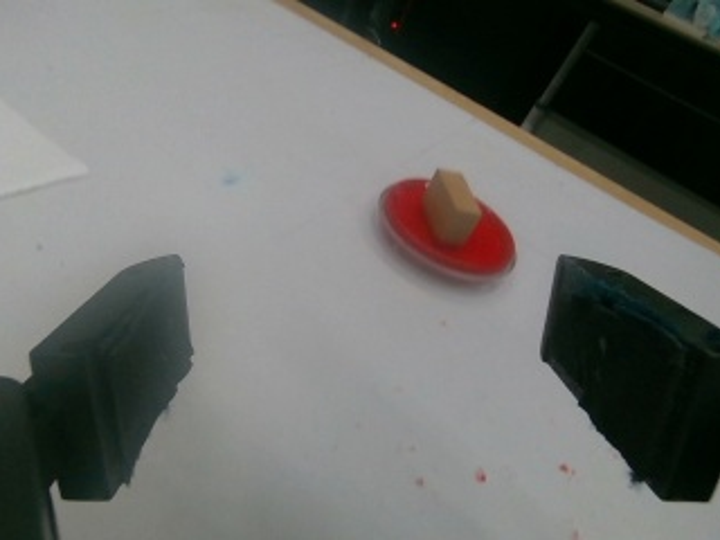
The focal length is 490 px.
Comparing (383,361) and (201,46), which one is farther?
(201,46)

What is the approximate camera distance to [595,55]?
143.1cm

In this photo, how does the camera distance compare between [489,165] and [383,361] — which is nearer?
[383,361]

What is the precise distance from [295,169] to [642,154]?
151.7cm

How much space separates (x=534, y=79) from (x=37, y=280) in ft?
5.400

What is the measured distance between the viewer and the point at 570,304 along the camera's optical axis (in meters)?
0.091

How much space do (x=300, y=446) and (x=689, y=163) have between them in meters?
1.634

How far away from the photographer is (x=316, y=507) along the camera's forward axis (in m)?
0.150

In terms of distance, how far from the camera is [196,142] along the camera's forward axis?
0.267 meters

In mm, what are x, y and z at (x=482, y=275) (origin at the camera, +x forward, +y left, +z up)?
(248, -61, -3)

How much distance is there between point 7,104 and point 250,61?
7.15 inches

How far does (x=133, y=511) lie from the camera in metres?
0.130

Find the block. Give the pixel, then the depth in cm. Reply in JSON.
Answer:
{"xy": [451, 205], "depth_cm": 23.9}

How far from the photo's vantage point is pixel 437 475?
173 mm

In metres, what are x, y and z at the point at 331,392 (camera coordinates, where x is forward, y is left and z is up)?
(0.182, 0.011, -0.046)

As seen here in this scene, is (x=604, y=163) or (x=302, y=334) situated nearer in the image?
(x=302, y=334)

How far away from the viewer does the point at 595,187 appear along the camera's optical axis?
42.0cm

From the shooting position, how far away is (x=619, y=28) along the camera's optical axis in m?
1.002
